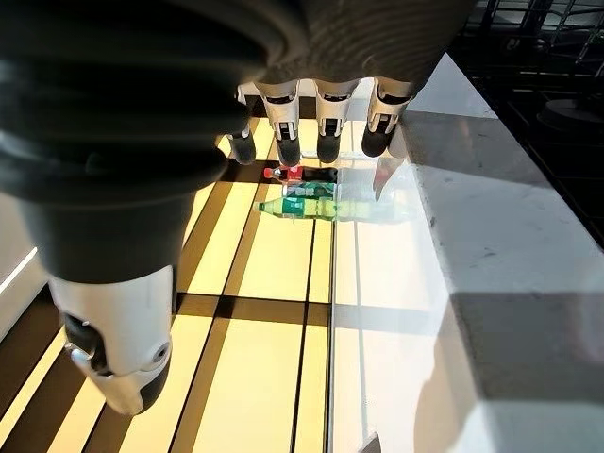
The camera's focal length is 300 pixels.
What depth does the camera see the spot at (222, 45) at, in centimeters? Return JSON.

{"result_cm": 5.2}

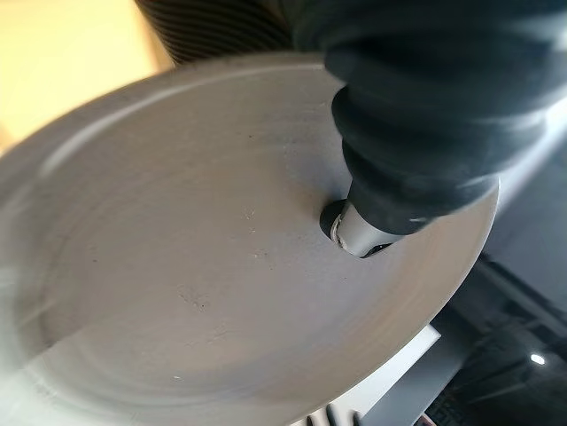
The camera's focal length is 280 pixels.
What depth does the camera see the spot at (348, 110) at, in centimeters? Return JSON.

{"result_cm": 6.6}

